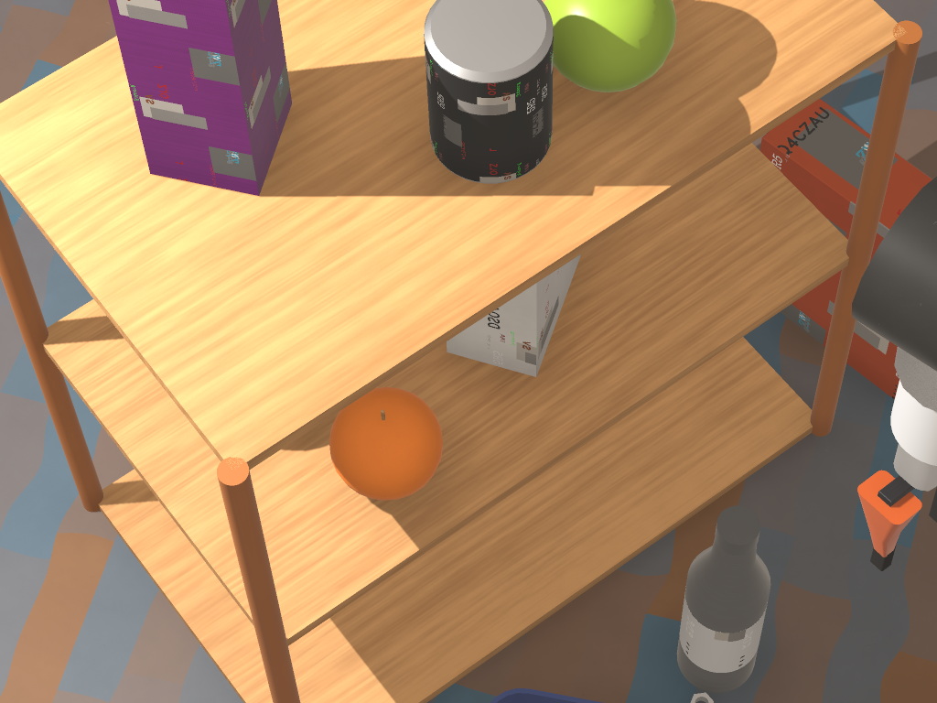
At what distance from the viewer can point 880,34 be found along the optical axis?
4.925 ft

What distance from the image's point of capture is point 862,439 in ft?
6.381

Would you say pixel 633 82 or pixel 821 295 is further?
pixel 821 295

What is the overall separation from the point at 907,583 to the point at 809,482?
11.3 cm

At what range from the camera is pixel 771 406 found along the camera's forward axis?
1.950m

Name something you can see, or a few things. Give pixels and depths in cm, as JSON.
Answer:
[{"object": "bottle", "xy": [725, 606], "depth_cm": 171.1}]

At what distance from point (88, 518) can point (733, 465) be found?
0.516 metres

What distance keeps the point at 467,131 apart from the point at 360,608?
574 mm

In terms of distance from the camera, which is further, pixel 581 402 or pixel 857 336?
pixel 857 336

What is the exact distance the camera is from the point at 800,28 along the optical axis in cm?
150.5

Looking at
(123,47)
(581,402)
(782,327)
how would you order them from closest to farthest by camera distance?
1. (123,47)
2. (581,402)
3. (782,327)

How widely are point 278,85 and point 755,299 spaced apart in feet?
1.407

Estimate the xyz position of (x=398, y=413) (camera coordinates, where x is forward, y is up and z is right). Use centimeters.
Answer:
(158.6, -4.1, -4.6)

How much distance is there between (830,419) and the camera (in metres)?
1.925

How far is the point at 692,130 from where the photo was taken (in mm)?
1468

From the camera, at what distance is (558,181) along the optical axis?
145.1 cm

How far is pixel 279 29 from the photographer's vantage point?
1.415 meters

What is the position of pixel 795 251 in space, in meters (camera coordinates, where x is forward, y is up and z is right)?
(1.723, 0.072, 0.234)
